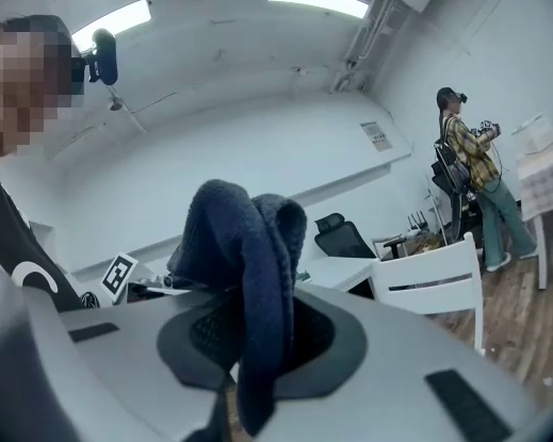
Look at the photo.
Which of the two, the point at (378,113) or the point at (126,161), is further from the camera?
the point at (378,113)

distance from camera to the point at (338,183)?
2.03m

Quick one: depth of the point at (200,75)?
1.40m

